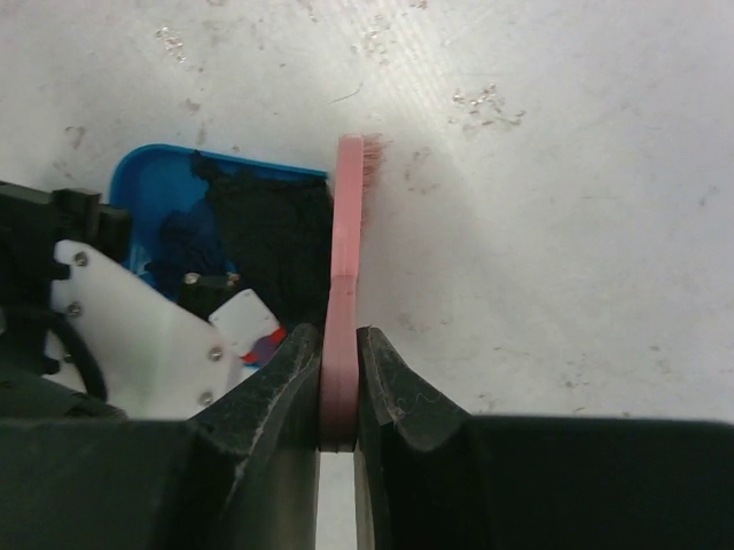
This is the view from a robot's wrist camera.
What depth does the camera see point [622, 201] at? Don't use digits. Two hundred seventy-four millimetres.
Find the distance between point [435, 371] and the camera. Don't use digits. Three hundred nine millimetres.
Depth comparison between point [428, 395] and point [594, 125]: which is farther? Point [594, 125].
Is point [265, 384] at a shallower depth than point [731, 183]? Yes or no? Yes.
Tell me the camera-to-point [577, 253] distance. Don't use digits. Two hundred eighty-four millimetres.
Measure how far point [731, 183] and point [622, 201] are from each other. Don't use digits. Fifty-six millimetres.
